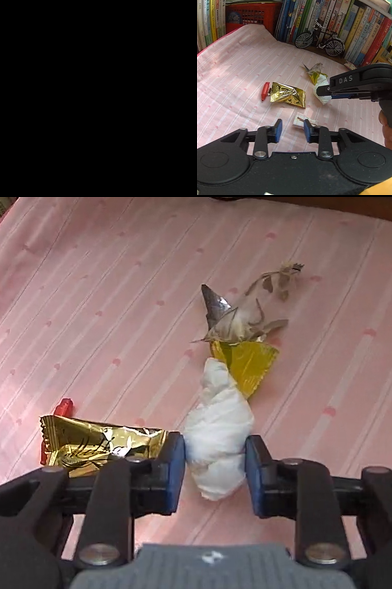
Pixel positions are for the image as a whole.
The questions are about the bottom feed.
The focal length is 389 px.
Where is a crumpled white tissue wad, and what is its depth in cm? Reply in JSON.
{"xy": [218, 435], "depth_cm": 13.3}
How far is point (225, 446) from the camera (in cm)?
13.1
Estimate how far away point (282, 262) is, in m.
0.235
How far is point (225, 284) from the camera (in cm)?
24.3
